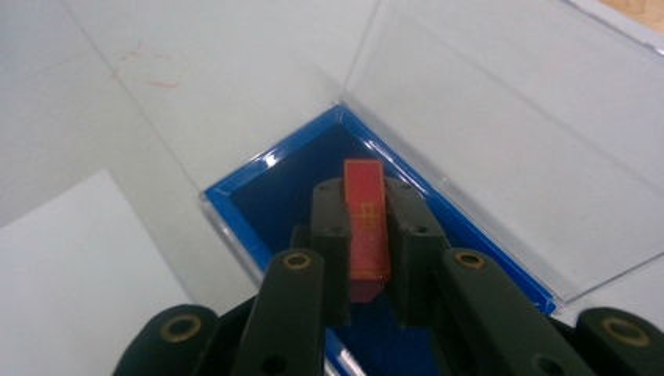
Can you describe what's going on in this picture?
A black gripper is holding a narrow red block with faint yellow markings over a blue, open container. A clear plastic panel extends beside the container, and everything rests on a pale surface with a few reddish marks. A plain white sheet-like item lies at the left.
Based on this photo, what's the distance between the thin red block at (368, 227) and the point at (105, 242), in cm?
A straight line from the thin red block at (368, 227) to the point at (105, 242) would be 13.6 centimeters long.
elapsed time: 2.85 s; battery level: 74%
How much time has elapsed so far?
2.85 s
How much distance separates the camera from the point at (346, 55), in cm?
The estimated depth of the point at (346, 55) from the camera is 21.9 centimeters.
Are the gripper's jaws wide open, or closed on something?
Closed on something
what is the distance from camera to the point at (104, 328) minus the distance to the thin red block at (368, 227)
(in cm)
How much farther the point at (104, 328) is than the thin red block at (368, 227) from the camera: 5.2 centimeters.
